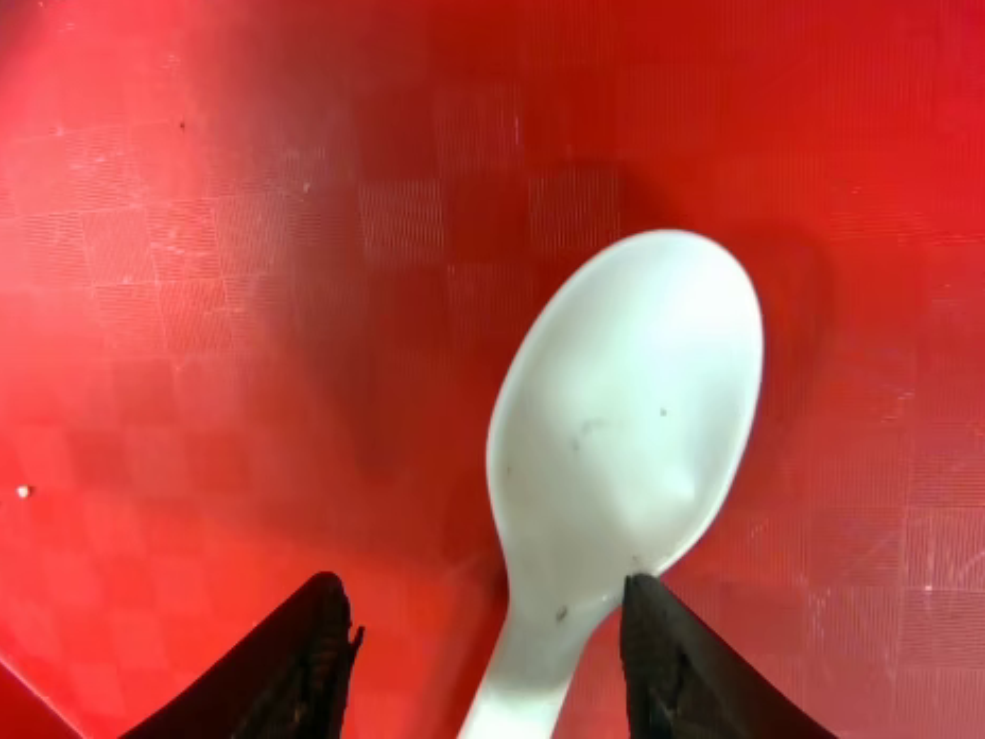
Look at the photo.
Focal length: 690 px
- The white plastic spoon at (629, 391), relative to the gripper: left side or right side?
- right
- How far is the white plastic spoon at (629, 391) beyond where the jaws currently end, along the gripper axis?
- around 1 cm
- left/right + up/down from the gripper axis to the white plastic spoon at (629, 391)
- 2 cm right; 3 cm up
